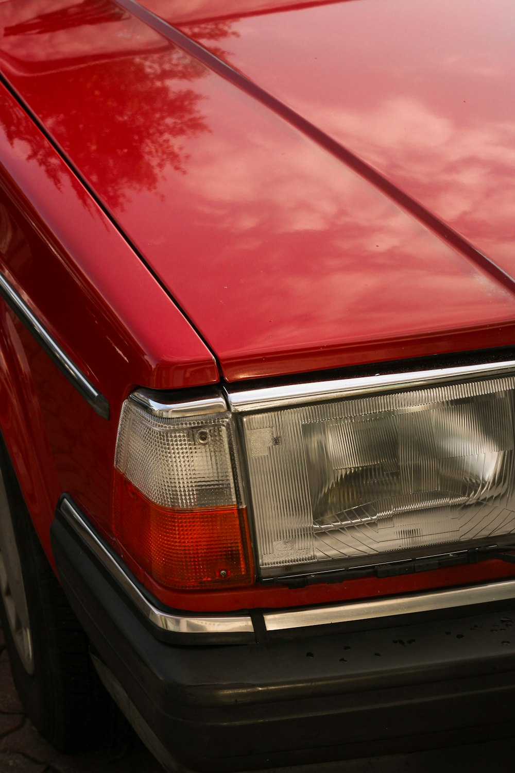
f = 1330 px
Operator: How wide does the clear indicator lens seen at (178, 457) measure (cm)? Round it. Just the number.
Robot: 12
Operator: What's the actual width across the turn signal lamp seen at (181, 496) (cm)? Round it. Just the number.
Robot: 12
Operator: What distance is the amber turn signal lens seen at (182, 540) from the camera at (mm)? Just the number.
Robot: 1293
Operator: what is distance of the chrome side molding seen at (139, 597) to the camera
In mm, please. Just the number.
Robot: 1321
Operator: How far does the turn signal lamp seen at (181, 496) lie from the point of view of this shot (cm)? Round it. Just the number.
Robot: 128
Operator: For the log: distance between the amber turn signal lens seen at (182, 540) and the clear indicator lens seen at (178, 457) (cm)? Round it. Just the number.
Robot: 9
